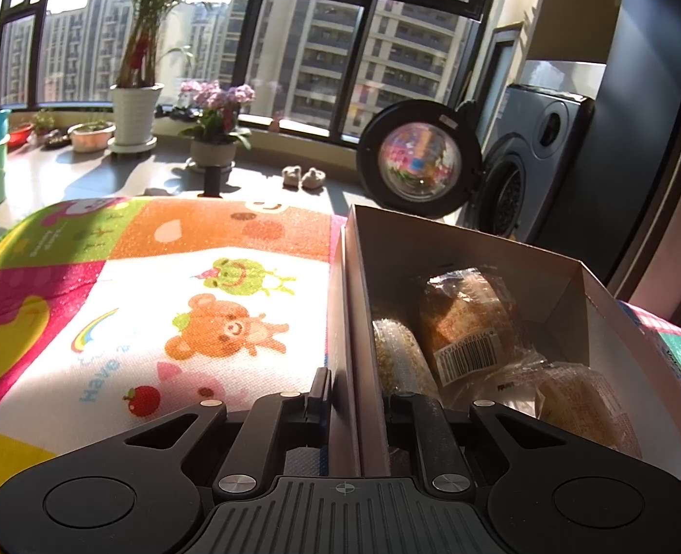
Pick the farther one: the spot at pixel (374,440) or the spot at pixel (376,172).

spot at pixel (376,172)

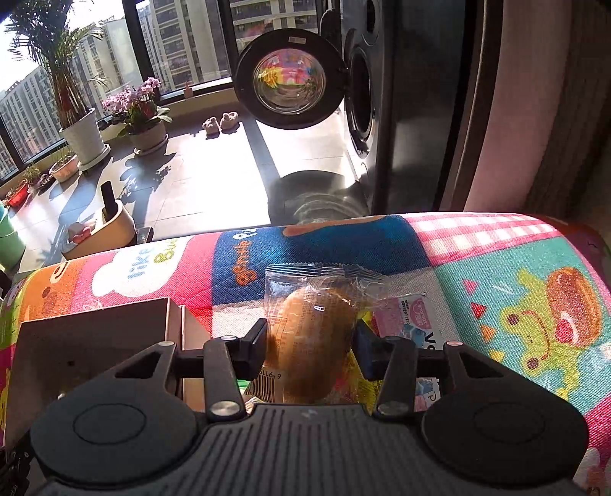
Pick the farther one: the spot at pixel (437,293) or the spot at pixel (242,160).

spot at pixel (242,160)

